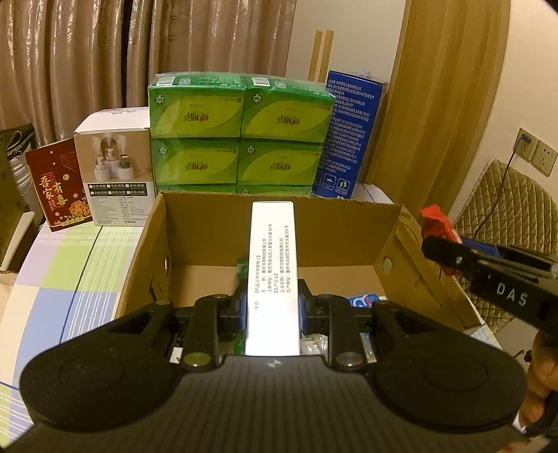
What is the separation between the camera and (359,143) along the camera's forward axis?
40.7cm

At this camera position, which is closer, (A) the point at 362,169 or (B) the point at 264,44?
(A) the point at 362,169

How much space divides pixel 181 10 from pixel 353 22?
0.838 metres

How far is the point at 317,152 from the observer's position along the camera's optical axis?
16.20 inches

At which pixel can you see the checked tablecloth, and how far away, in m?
[66, 275], 0.308 m

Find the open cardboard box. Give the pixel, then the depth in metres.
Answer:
(195,240), 0.348 metres

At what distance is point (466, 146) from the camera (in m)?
0.700

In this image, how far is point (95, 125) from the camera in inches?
12.35

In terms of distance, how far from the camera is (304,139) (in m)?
0.392

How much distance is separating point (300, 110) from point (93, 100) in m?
1.208

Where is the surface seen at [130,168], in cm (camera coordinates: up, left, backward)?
(8.4, 22.3, -35.4)

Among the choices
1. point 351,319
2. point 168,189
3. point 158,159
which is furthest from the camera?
point 168,189

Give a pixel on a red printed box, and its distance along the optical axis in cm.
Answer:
[59, 188], 32.9 cm

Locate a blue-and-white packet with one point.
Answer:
(364, 300)

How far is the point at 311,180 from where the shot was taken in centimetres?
44.6

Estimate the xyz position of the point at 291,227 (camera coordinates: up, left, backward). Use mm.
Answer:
(-3, -10, -154)

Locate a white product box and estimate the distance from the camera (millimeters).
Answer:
[119,174], 355 millimeters

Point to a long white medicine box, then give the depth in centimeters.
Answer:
(273,265), 13.9 centimeters

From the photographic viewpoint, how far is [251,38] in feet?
3.345

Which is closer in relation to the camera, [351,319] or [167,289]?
[351,319]

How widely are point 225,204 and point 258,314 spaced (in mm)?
213

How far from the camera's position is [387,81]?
0.518 meters

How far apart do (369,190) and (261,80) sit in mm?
427
